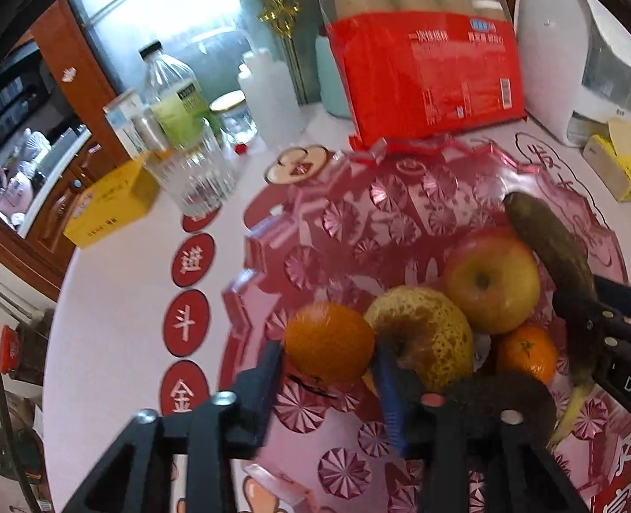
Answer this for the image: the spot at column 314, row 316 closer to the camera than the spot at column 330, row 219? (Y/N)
Y

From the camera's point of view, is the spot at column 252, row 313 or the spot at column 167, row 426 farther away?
the spot at column 252, row 313

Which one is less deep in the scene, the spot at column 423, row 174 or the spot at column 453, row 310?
the spot at column 453, row 310

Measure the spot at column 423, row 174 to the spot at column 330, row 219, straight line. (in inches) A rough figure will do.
3 inches

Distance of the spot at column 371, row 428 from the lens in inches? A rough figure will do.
5 inches

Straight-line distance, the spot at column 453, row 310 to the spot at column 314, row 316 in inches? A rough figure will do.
3 inches

